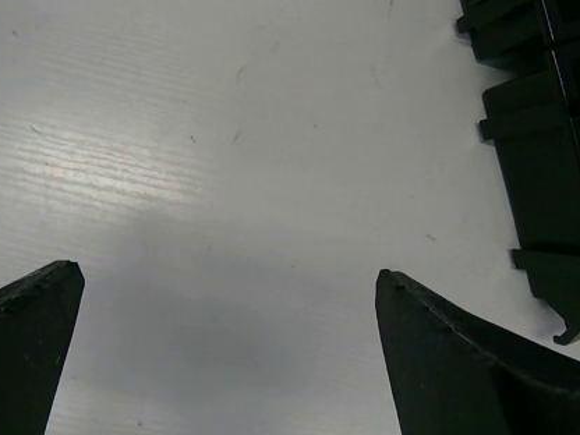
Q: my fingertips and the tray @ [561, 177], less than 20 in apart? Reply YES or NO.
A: YES
